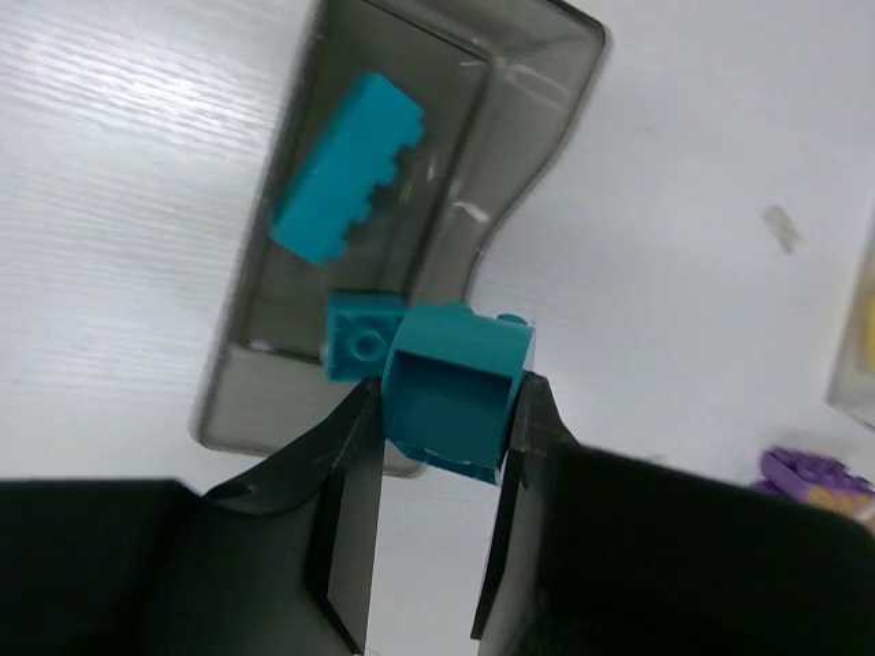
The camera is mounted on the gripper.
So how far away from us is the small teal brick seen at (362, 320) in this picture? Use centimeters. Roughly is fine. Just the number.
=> 21
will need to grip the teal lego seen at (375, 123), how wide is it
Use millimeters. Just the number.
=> 23
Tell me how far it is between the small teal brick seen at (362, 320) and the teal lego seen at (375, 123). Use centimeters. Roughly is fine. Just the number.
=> 7
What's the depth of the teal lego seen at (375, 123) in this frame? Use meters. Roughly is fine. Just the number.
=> 0.18
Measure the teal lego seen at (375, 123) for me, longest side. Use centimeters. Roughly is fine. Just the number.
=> 6
